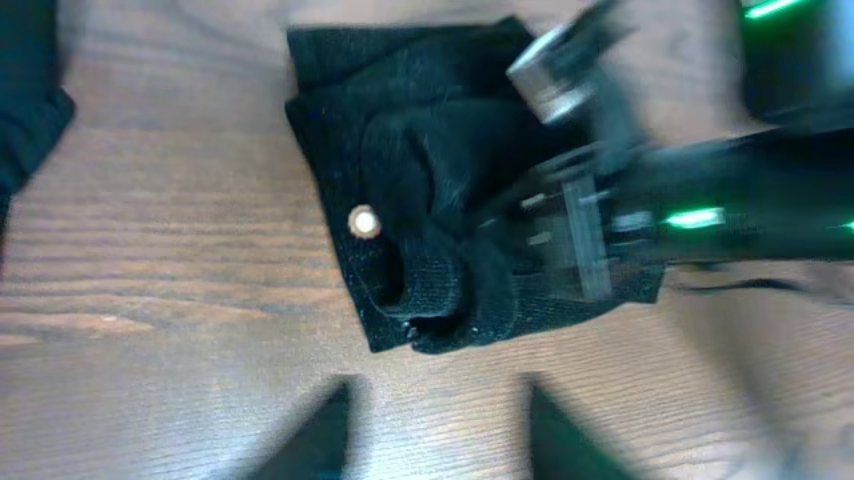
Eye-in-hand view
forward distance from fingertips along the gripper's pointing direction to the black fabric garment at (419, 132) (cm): 26
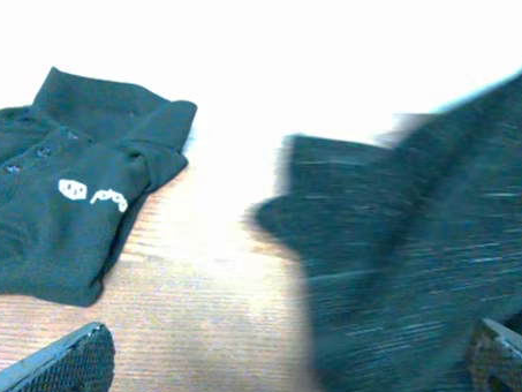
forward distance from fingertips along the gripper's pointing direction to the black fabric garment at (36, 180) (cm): 23
